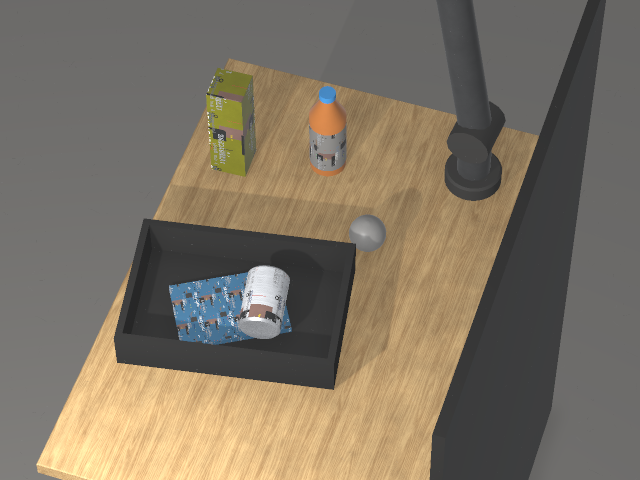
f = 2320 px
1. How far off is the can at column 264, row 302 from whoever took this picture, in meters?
3.99
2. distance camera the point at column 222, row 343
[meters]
4.04
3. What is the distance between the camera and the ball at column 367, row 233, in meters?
4.11
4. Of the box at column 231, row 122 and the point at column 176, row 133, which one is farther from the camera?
point at column 176, row 133
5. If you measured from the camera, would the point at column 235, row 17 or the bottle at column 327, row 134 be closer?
bottle at column 327, row 134
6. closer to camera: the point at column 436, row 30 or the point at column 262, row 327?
point at column 262, row 327
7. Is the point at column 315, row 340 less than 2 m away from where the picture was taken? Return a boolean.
false
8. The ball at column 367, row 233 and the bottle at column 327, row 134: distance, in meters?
0.20
